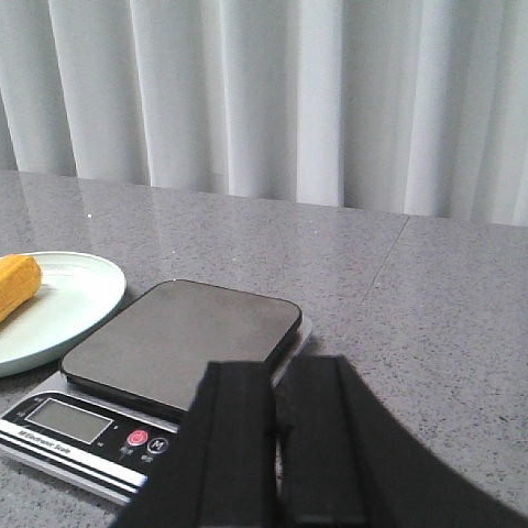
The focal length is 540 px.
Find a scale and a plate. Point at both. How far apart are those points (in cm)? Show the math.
Scale: pixel (95, 424), depth ≈ 33.9 cm
Plate: pixel (83, 286), depth ≈ 52.7 cm
Offset across the image ≈ 10.2 cm
Depth offset = 52.7 - 33.9 = 18.8 cm
Distance = √(offset across the image² + depth offset²) = √(10.2² + 18.8²) = 21.4 cm
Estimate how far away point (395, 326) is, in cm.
46.8
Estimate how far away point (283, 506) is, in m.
0.07
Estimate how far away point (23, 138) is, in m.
0.94
